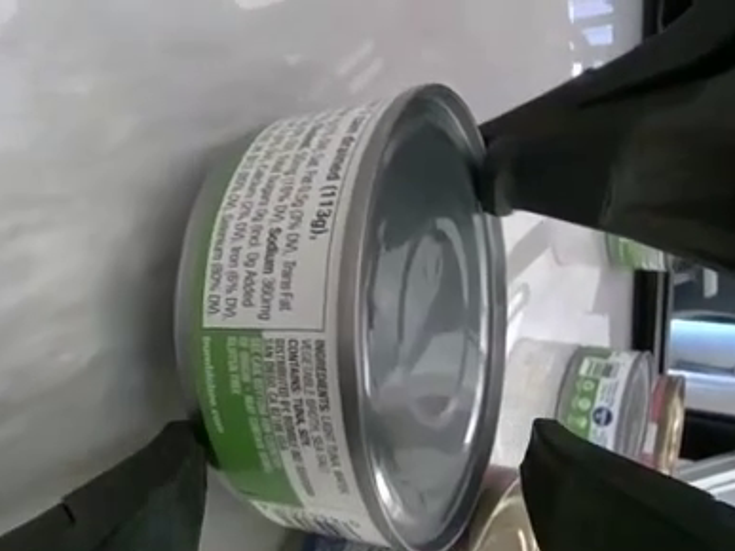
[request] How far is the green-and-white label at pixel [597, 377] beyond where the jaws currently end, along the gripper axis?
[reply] 8.1in.
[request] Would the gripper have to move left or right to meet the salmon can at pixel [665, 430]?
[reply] Right.
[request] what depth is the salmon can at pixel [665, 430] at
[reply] 15.3in.
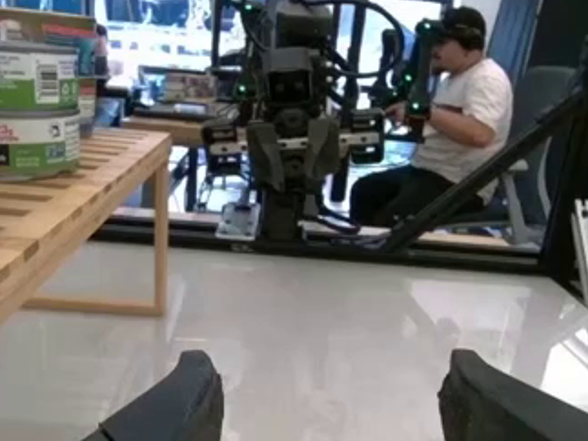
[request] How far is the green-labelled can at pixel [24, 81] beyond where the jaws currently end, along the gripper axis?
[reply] 8.9in.
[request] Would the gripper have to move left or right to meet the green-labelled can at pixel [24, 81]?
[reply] Left.
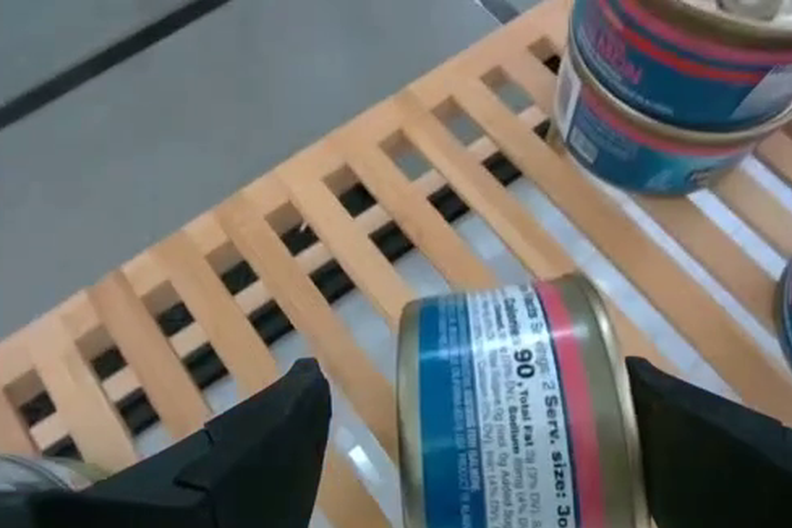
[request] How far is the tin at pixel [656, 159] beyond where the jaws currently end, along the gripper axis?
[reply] 3.3in.
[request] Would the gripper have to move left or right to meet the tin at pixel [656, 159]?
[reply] Right.
